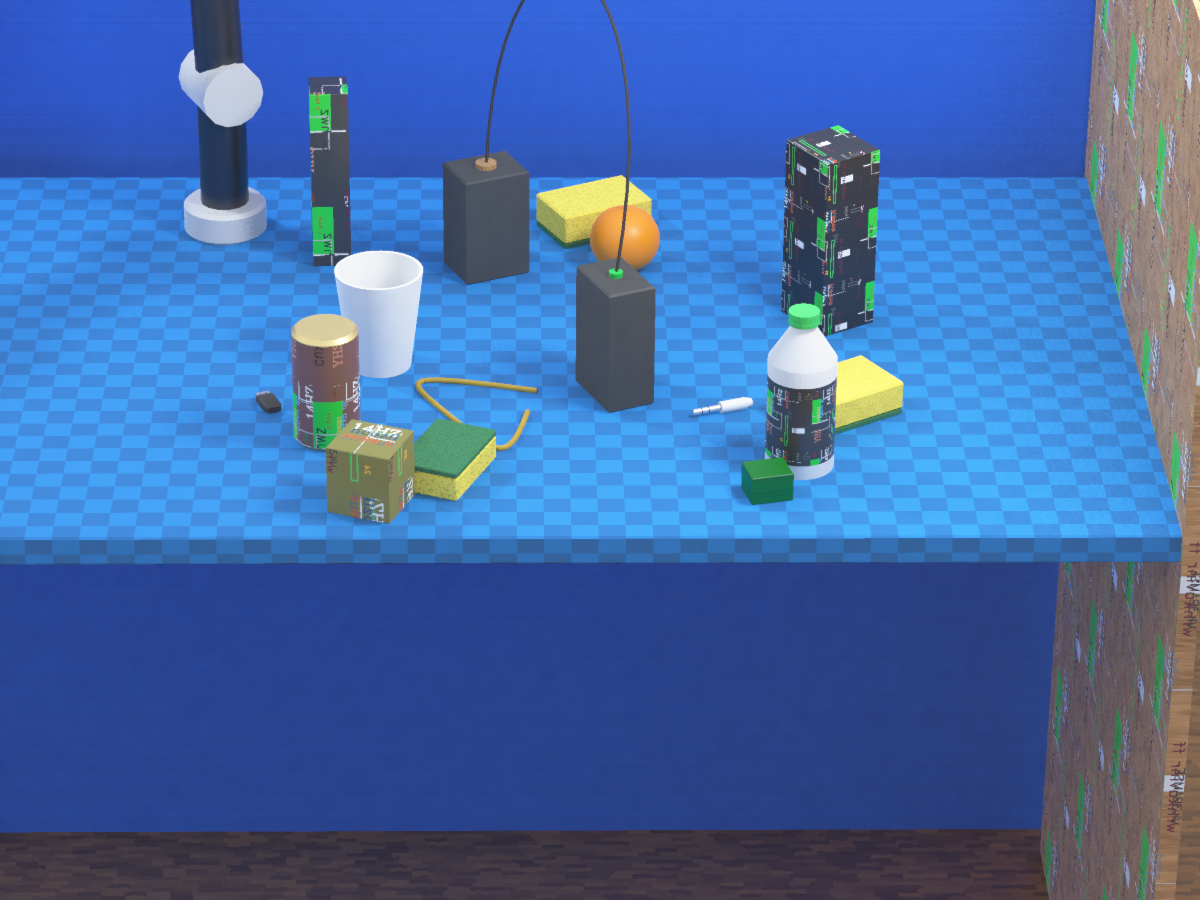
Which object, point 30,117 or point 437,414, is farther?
point 30,117

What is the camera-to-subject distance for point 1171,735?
4.36 meters

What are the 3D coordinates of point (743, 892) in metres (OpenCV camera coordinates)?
(0.171, 0.527, 5.324)

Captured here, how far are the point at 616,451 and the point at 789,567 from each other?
0.91 meters

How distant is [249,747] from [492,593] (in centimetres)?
36.2

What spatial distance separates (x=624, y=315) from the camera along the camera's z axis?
4.42 meters

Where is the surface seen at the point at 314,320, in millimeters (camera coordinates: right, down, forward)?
(-279, -127, 4373)

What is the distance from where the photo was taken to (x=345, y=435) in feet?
14.02

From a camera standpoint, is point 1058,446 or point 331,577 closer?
point 1058,446

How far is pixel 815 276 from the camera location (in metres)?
4.60

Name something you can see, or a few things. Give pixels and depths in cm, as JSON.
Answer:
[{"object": "block", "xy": [767, 481], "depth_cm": 429.6}, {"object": "sponge", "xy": [583, 208], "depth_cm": 479.7}]

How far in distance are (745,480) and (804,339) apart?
0.485ft

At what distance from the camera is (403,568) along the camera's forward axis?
17.255 feet

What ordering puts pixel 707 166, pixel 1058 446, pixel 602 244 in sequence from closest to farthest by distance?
pixel 1058 446 < pixel 602 244 < pixel 707 166

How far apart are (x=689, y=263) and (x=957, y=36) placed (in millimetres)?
435

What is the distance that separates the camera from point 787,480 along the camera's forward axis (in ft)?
14.11

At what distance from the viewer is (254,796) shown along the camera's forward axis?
17.740 ft

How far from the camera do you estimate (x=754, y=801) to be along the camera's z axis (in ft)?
17.80
